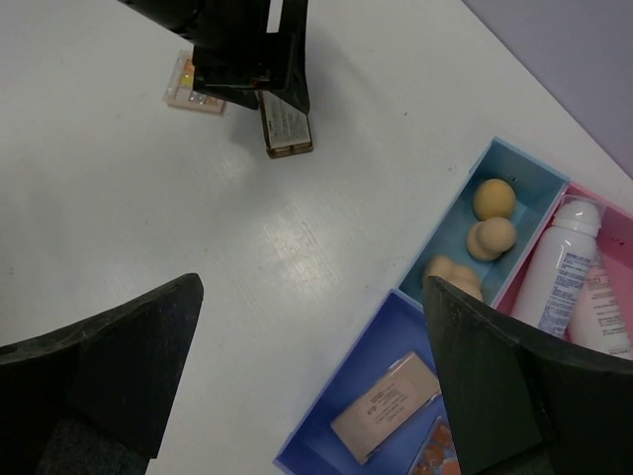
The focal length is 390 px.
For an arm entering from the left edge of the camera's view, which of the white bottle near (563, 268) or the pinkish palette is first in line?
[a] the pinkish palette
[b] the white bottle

a

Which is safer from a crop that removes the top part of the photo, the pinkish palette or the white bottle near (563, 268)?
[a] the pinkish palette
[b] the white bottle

a

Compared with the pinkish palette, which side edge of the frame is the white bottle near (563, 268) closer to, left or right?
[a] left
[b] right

b

